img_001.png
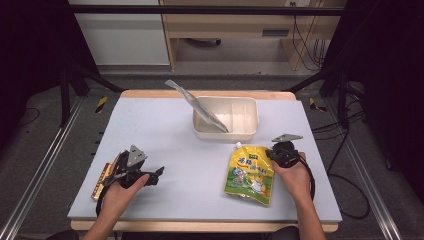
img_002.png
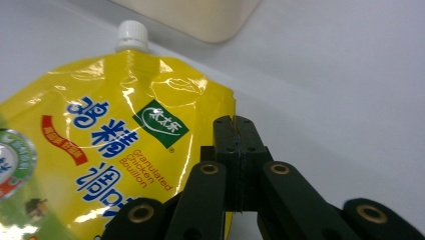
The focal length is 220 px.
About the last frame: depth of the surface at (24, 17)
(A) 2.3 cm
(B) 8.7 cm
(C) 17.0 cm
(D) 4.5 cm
(C) 17.0 cm

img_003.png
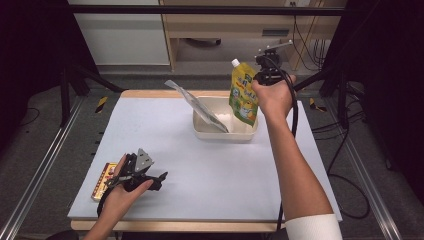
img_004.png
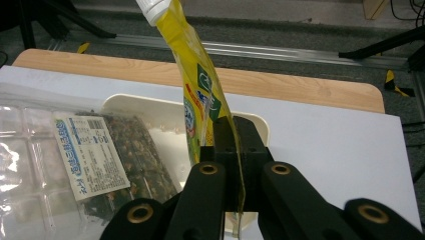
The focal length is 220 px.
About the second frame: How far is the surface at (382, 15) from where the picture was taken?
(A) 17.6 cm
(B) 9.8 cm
(A) 17.6 cm

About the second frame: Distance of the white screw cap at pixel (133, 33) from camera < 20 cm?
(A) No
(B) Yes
(B) Yes

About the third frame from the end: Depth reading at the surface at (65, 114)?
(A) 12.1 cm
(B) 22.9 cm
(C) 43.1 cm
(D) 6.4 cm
(A) 12.1 cm

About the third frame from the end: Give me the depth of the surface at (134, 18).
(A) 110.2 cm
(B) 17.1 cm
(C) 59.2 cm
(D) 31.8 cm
(B) 17.1 cm

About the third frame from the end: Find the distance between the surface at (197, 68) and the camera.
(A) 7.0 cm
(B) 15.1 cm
(B) 15.1 cm

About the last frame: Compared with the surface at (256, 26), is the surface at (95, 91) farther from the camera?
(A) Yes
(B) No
(B) No

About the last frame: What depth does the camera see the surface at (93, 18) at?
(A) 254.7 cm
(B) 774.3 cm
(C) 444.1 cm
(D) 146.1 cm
(D) 146.1 cm

